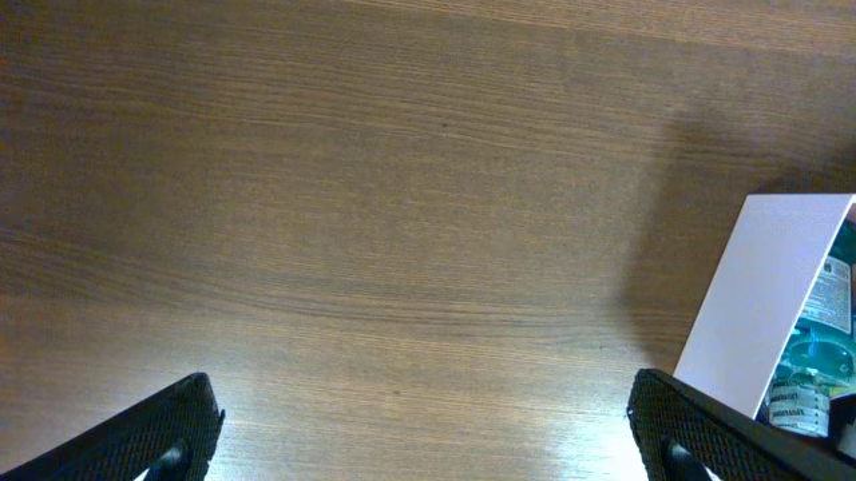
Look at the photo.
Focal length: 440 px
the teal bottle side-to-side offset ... 0.279 m right
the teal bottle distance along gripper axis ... 0.166 m
